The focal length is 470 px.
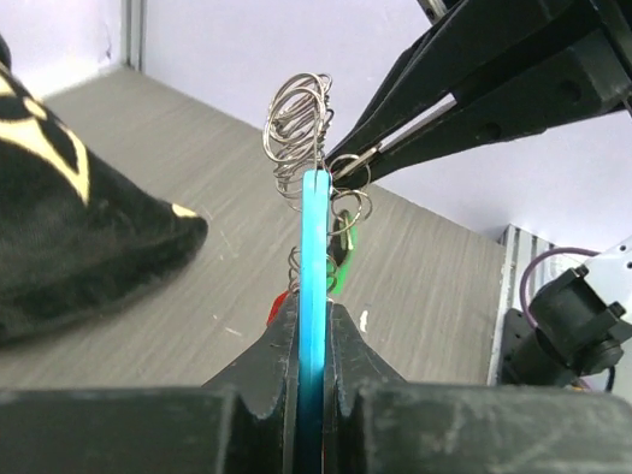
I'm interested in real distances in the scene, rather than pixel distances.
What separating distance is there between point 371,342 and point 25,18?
62.8 cm

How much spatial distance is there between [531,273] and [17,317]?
63.6 centimetres

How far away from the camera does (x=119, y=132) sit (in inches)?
26.73

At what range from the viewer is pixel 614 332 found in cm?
42.1

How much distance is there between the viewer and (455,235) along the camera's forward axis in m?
0.720

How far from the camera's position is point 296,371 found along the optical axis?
9.1 centimetres

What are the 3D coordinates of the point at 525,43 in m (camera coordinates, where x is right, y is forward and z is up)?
(0.069, 0.156, 0.063)

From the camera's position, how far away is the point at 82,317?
0.407 metres

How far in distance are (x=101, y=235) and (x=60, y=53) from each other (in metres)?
0.484

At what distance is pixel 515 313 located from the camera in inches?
23.80

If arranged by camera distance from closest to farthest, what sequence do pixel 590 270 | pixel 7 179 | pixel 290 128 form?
pixel 290 128 → pixel 7 179 → pixel 590 270

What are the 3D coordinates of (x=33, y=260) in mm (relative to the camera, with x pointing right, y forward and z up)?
(-216, 358, -18)

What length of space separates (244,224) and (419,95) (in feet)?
1.477

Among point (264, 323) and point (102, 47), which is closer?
point (264, 323)

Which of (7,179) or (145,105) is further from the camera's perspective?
(145,105)

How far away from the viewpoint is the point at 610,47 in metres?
0.137

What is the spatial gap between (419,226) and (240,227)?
0.901 feet

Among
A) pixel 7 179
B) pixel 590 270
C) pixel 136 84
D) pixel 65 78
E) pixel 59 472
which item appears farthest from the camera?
pixel 136 84

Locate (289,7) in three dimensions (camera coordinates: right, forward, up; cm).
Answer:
(-4.0, 72.2, 34.5)

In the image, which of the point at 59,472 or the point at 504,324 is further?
the point at 504,324

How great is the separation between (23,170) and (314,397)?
13.18 inches

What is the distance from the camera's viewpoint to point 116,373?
41.2cm

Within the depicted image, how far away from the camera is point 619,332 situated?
42.2cm
